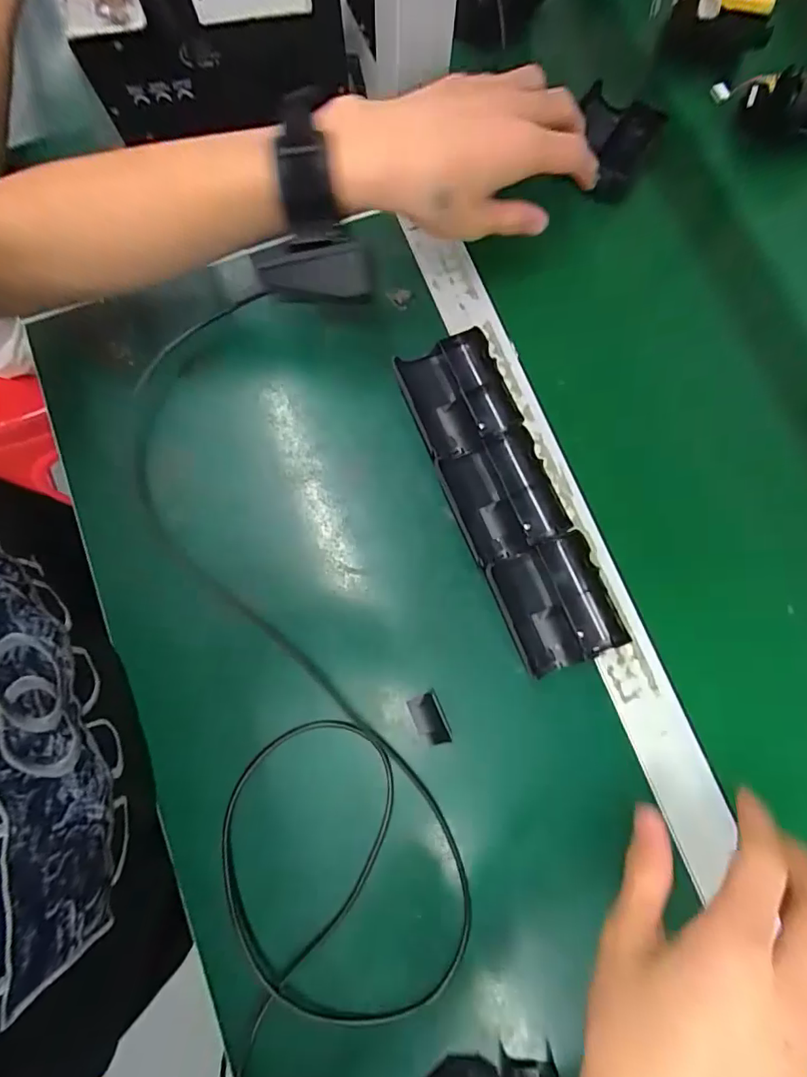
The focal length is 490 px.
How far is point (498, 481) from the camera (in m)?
0.324
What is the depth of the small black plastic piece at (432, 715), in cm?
31.9
